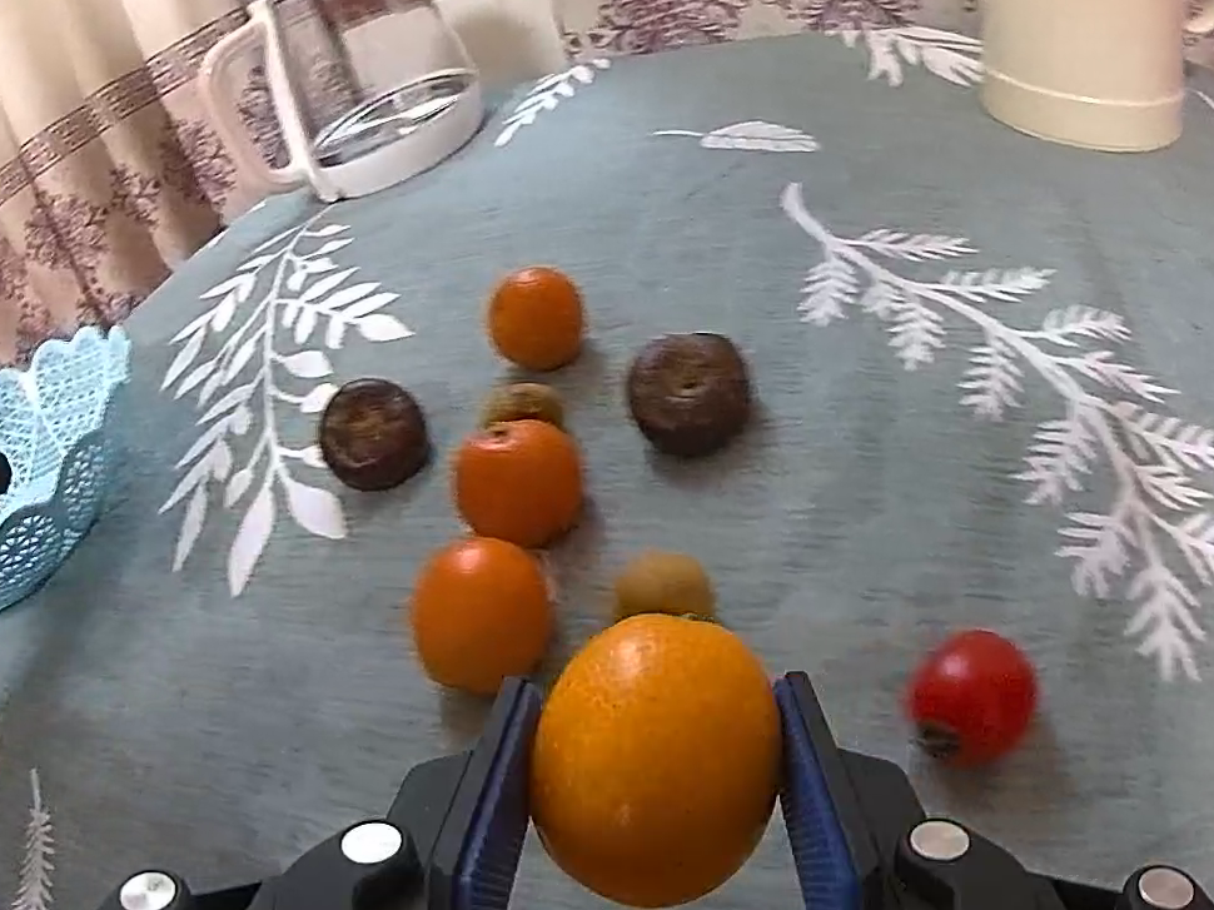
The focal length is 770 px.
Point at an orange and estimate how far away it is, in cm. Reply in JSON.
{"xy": [653, 760], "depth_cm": 9.4}
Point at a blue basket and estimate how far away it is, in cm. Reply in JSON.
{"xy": [25, 476], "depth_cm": 34.7}
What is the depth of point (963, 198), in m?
0.308
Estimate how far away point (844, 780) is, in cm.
8.7
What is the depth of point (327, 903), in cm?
6.3
